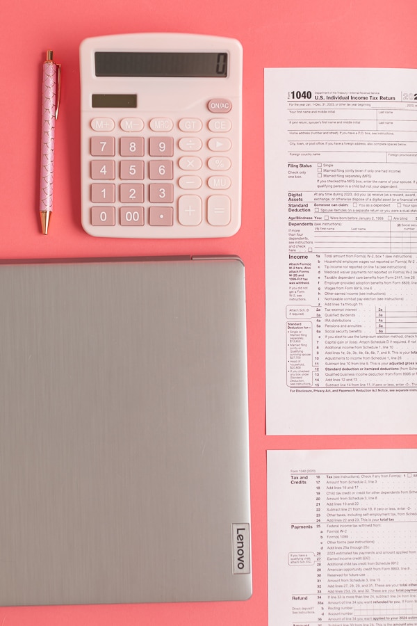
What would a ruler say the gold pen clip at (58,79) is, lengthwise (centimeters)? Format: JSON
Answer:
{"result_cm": 5.2}
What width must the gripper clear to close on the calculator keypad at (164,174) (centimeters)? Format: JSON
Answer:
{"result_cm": 11.6}
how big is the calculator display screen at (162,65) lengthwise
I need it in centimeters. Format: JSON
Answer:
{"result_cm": 9.7}
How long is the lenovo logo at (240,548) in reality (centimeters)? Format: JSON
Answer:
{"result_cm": 3.6}
